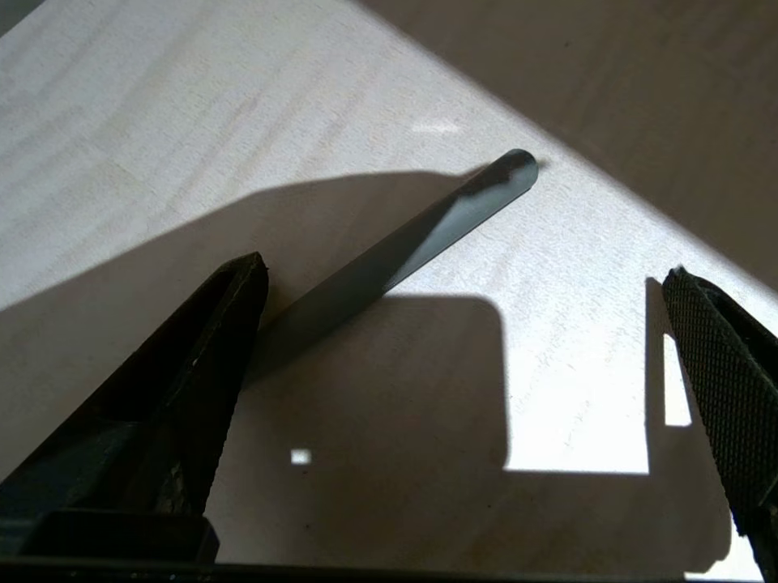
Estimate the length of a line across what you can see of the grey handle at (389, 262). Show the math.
Actual size ≈ 1.2 cm
Endpoints: (375, 243), (402, 281)
Apparent size = √((402 - 375)² + (281 - 243)²) = 47 px
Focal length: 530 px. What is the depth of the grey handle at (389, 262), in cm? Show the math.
Depth = focal length · actual size / apparent size = 530 · 1.2 / 47 = 13.5 cm
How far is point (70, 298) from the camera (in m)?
0.131
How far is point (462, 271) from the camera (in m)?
0.139
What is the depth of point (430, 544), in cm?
12.5
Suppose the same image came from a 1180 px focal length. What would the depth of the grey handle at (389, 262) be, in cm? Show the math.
Depth = focal length · actual size / apparent size = 1180 · 1.2 / 47 = 30.1 cm
